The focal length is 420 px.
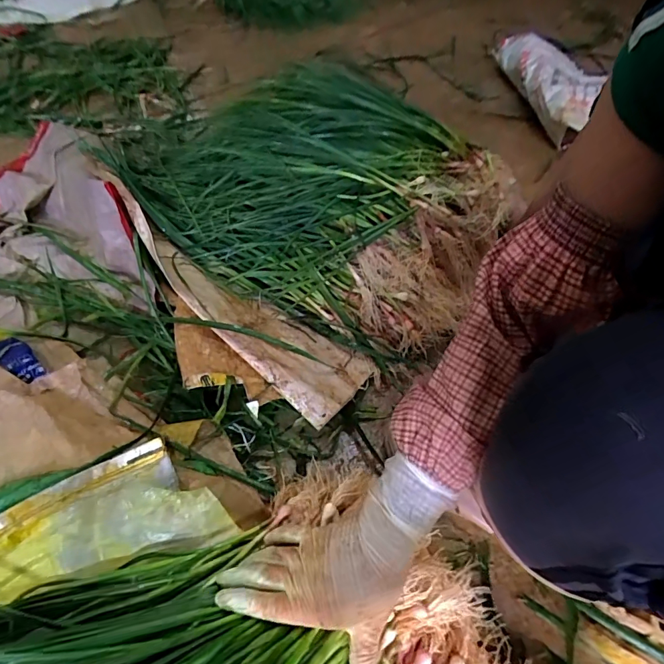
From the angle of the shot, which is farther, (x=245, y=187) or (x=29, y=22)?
(x=29, y=22)

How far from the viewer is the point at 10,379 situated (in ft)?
1.661

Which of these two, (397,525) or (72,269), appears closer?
(397,525)

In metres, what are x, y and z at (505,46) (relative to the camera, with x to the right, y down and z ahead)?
(0.662, -1.092, 1.623)

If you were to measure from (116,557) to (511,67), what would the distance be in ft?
6.136

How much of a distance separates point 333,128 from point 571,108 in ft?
2.788

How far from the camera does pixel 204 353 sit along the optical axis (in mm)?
577

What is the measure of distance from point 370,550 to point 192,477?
0.786 ft

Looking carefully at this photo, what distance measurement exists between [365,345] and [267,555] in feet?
1.192

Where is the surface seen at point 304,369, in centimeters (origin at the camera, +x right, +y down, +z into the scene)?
(-4.0, 5.5, 62.1)

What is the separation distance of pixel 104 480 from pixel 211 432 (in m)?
0.146

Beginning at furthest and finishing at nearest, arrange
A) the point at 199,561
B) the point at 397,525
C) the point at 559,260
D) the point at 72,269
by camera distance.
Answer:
1. the point at 72,269
2. the point at 199,561
3. the point at 397,525
4. the point at 559,260

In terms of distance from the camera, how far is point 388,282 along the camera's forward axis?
0.697 m

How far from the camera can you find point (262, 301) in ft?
2.291

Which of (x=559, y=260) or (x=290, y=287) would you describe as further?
(x=290, y=287)

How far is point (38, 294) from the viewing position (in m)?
0.691

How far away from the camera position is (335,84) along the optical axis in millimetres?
790

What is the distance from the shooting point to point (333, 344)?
2.267ft

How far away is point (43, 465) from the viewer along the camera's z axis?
455 mm

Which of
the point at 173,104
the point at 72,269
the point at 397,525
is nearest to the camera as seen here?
the point at 397,525

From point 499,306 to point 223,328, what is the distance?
37.9 cm

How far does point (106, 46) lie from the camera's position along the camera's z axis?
117.7 centimetres

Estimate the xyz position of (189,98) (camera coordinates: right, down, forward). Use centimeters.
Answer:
(-42.2, -69.1, 125.3)
